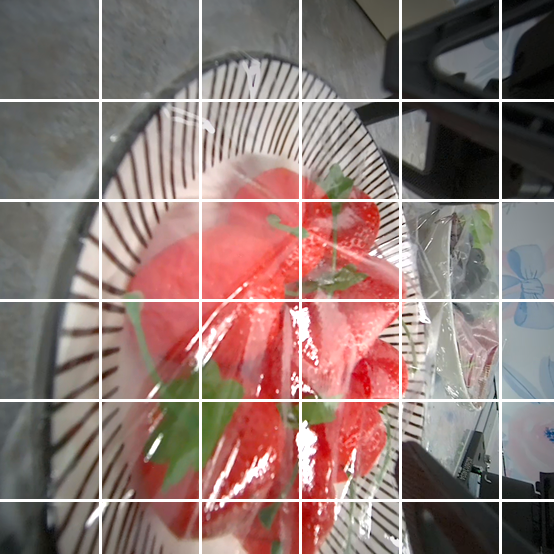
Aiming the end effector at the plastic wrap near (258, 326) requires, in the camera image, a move up.
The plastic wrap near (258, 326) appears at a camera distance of nine centimetres.
